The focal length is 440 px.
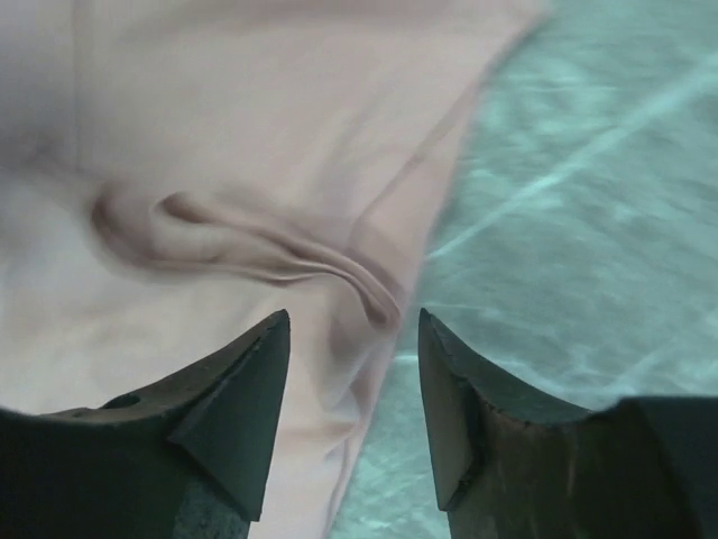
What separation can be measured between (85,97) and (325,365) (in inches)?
6.41

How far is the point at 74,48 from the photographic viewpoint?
0.185 m

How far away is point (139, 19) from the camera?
7.19 inches

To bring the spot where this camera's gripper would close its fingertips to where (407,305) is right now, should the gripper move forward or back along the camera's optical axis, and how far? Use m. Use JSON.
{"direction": "forward", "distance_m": 0.071}

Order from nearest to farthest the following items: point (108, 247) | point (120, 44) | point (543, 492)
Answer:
point (543, 492), point (120, 44), point (108, 247)

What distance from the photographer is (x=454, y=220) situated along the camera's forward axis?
0.688ft

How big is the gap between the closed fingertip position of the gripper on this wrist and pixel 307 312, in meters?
0.069

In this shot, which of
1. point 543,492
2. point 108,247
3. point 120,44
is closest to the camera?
point 543,492

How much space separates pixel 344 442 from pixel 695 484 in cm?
22.5

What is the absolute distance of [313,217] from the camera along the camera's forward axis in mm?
206

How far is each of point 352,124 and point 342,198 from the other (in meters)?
0.033

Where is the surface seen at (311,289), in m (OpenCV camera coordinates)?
(-0.027, 0.011, 0.211)

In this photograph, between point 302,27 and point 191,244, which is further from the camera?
point 191,244

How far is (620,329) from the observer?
0.228m

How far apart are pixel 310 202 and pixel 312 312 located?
2.07 inches

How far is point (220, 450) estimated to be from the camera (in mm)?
82

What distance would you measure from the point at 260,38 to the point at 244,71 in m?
0.015

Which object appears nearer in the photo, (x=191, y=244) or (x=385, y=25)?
(x=385, y=25)

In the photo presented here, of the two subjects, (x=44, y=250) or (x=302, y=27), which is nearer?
(x=302, y=27)

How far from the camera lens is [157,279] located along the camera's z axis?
21.0cm

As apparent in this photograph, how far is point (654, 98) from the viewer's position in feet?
0.648

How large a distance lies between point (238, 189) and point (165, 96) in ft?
0.163

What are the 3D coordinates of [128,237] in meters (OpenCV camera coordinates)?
(-0.112, -0.014, 0.205)

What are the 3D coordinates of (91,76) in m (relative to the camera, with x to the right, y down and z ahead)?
(-0.119, -0.082, 0.188)

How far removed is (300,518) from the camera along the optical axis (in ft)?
0.811

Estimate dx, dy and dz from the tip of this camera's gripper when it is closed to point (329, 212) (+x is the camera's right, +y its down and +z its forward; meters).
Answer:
(-0.013, -0.044, 0.056)

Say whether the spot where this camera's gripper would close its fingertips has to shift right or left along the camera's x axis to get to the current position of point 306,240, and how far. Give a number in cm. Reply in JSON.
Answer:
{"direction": "left", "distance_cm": 2.3}
